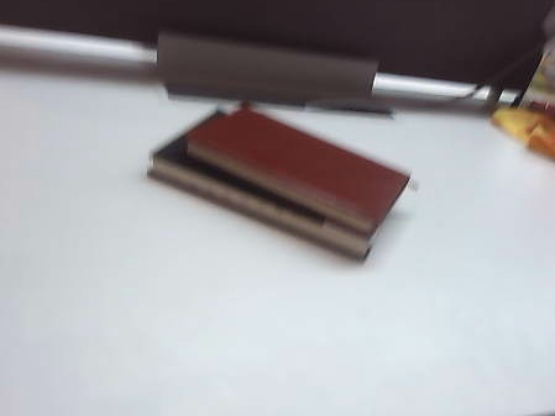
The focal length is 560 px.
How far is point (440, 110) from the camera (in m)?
0.994
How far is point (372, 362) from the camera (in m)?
0.444
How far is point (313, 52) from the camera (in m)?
0.902
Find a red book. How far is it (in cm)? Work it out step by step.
Position in the image: (297, 166)
Edges: (202, 125), (391, 206)
Size in pixels = sqrt((391 - 202)^2 + (206 - 125)^2) = 206 px
True size: about 22.0 cm
Distance = focal length * true size / size in pixels = 560 * 22.0 / 206 = 59.8 cm
